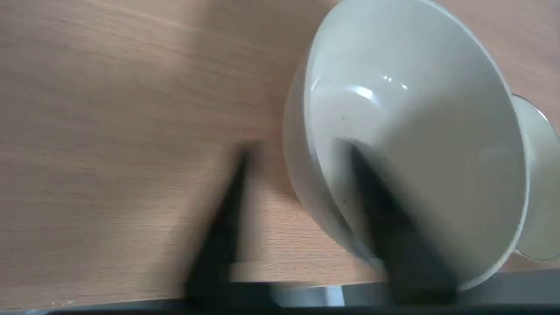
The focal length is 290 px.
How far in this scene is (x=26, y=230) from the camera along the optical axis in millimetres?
114

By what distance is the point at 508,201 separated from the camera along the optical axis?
161 millimetres

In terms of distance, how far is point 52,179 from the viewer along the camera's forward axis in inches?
4.78

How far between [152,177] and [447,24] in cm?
17.0

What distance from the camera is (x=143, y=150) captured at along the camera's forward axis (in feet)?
0.458

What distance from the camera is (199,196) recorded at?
0.478 ft

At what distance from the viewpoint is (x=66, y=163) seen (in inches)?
4.92

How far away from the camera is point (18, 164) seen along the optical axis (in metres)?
0.118

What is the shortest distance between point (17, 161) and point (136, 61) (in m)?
0.069

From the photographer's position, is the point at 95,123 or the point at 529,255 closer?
the point at 95,123

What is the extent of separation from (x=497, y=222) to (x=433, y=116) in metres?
0.071

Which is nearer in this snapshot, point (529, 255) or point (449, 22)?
point (449, 22)

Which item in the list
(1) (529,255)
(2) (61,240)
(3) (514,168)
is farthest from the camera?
(1) (529,255)

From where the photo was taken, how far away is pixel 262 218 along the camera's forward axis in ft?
0.516

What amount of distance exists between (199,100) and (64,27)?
2.77 inches

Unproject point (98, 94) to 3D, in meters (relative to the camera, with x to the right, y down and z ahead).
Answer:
(-0.087, -0.032, 0.137)

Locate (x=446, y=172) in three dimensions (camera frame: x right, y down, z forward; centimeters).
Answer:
(10.5, 0.7, 18.1)

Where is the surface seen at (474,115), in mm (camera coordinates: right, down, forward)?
(119, -28, 175)

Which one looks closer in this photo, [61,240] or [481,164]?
[61,240]

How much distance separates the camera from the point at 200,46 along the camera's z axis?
0.166 meters

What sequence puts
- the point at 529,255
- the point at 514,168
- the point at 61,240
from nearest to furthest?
the point at 61,240, the point at 514,168, the point at 529,255

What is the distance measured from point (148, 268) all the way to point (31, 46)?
0.114 m

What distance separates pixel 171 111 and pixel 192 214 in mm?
55
